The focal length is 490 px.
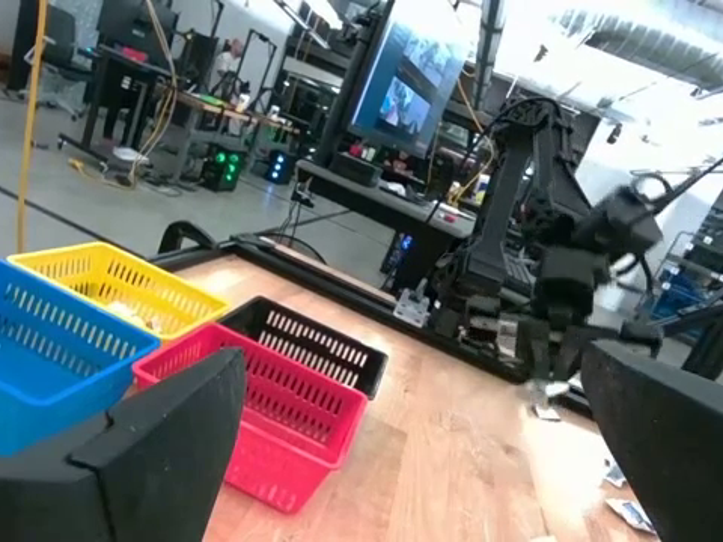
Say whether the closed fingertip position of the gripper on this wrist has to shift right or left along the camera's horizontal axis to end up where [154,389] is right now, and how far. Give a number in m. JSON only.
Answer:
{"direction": "left", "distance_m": 0.046}

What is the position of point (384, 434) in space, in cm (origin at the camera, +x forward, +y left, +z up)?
(46.9, -2.3, -15.8)

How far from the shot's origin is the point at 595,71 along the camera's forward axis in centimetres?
435.7

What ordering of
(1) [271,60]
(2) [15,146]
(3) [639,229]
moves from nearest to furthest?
(3) [639,229] < (2) [15,146] < (1) [271,60]

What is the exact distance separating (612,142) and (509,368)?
4571 mm

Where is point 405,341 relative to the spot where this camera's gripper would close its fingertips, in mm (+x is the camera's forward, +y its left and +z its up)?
(624, -56, -85)

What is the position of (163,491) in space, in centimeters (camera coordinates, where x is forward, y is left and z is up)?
(7.3, 3.0, -3.3)

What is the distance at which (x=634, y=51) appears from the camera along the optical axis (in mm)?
3803

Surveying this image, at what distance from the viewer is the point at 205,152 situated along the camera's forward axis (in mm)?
4329

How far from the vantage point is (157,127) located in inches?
151.72

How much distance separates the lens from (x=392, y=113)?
51.87 inches

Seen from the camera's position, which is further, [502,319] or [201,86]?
[201,86]

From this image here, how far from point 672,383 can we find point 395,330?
68.2cm

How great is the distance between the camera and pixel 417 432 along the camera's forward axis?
1.628ft

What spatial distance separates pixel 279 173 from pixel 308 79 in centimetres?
94.6

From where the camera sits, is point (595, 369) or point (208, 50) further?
point (208, 50)

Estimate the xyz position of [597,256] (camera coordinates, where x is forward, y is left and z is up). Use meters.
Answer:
(0.473, -0.230, 0.014)

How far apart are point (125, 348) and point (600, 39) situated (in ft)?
14.800

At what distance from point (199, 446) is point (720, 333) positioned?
80.0 centimetres

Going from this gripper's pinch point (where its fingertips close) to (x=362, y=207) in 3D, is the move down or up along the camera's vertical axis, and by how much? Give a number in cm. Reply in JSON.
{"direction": "up", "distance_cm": 17.5}

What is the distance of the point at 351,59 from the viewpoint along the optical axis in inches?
44.87

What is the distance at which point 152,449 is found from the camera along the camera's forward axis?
0.070 meters

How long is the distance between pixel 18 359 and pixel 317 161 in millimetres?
951

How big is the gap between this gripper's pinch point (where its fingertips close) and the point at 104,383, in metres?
0.259

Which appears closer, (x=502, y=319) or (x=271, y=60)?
(x=502, y=319)

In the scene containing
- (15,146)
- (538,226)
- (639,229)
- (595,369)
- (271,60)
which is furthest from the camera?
(271,60)

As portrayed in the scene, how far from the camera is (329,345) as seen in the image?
51.5cm
